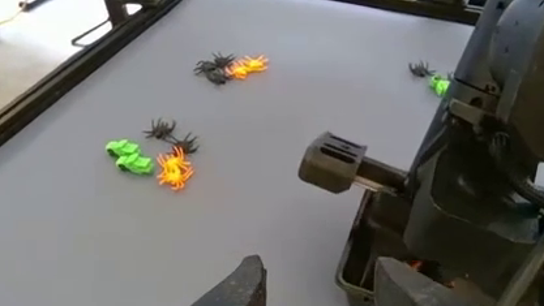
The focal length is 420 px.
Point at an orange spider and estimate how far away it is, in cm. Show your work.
Pixel: (178, 171)
Endpoints: (158, 178), (188, 163)
Apparent size = sqrt((188 - 158)^2 + (178 - 163)^2) = 34 px
True size ≈ 3.1 cm
Depth = focal length * true size / apparent size = 420 * 3.1 / 34 = 38.3 cm
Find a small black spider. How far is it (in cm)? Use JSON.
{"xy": [418, 68], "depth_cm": 50.2}
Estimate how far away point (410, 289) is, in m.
0.083
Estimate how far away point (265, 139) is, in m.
0.422
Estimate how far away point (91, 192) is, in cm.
37.6
